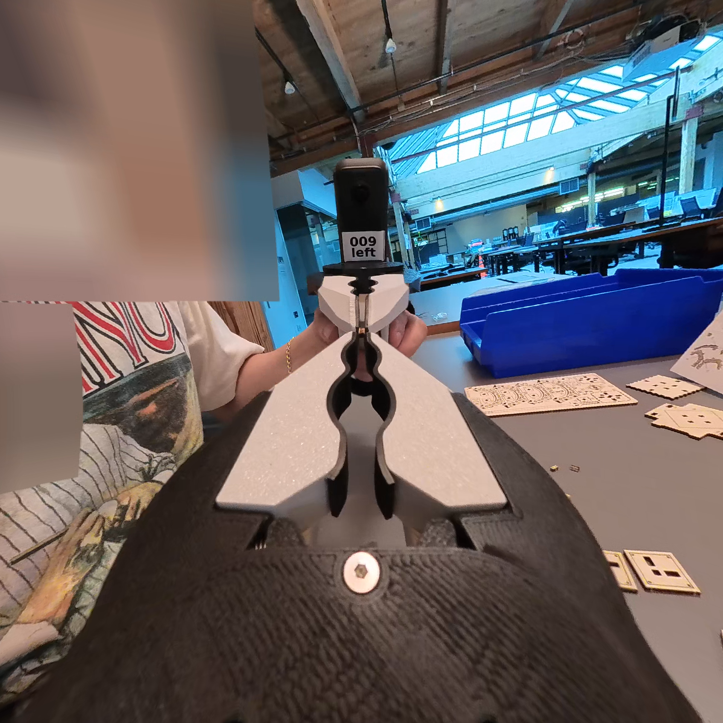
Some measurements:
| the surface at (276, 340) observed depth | 440 centimetres |
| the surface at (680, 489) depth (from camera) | 21 centimetres |
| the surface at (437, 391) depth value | 9 centimetres |
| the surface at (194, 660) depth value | 4 centimetres |
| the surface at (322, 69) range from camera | 369 centimetres |
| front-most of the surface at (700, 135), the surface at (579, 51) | The surface at (579, 51) |
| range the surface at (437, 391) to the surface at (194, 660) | 8 centimetres |
